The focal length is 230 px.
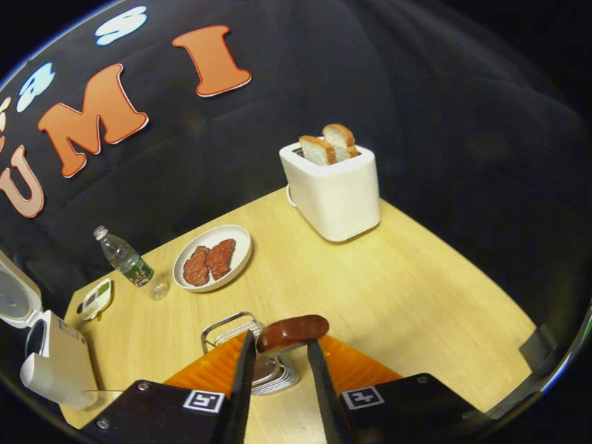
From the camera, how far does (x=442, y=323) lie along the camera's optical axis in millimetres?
226

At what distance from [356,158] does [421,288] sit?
240mm

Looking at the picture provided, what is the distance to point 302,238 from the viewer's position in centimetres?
46.9

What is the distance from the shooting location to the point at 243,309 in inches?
13.68

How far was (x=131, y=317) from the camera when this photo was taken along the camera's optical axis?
1.251ft

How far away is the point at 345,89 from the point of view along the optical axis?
612 mm

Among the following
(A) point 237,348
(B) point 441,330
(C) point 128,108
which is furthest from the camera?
(C) point 128,108

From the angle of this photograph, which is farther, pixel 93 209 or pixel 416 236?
pixel 93 209

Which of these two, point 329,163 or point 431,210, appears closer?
point 329,163

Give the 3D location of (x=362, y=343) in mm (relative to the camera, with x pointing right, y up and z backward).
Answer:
(91, -176, -245)

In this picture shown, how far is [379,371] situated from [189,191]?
2.318ft

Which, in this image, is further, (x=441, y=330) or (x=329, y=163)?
(x=329, y=163)

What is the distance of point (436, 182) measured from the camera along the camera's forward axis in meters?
0.659

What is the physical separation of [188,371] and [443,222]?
86.0 cm

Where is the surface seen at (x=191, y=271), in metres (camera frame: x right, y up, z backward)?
(-0.228, -0.122, -0.449)

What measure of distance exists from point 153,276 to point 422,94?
3.069 feet

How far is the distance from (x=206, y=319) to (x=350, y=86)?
2.718 ft

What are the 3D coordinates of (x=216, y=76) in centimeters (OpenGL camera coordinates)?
(-20.9, 47.8, -48.7)

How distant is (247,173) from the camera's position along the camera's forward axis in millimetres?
689

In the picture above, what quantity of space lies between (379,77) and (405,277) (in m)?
0.741

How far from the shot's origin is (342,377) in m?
0.080

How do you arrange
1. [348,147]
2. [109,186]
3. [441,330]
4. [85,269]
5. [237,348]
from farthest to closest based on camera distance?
[85,269] → [109,186] → [348,147] → [441,330] → [237,348]

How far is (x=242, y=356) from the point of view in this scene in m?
0.102
